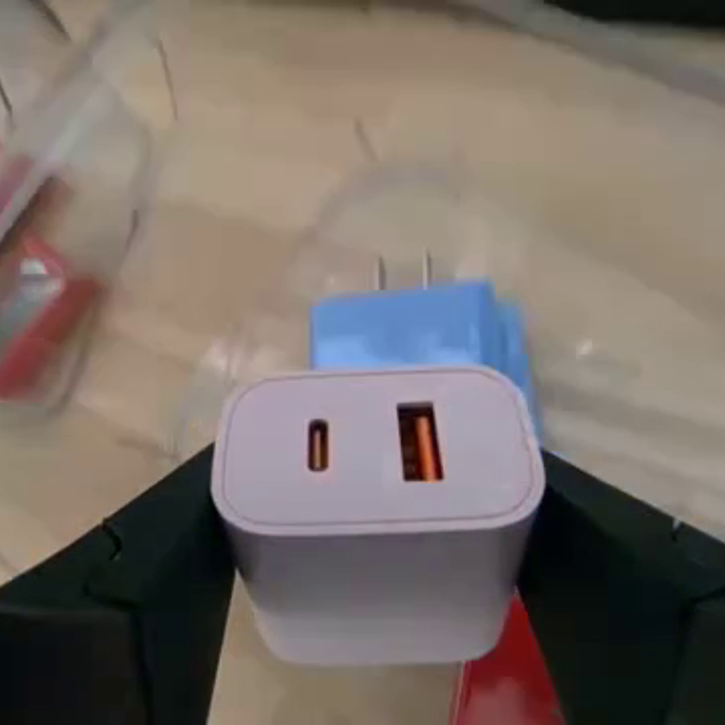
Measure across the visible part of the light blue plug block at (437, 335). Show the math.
Real span ≈ 5.6 cm
Edges: (319, 302), (528, 362)
Span in pixels = √((528 − 319)² + (362 − 302)²) = 217 px
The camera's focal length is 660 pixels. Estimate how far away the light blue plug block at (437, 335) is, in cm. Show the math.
Depth = focal length × real span ÷ span in pixels = 660 × 5.6 ÷ 217 = 17.0 cm
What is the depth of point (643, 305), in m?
0.197
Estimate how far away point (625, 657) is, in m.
0.069
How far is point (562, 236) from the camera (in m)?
0.212
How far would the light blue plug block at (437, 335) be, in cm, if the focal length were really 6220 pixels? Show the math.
Depth = focal length × real span ÷ span in pixels = 6220 × 5.6 ÷ 217 = 160.5 cm
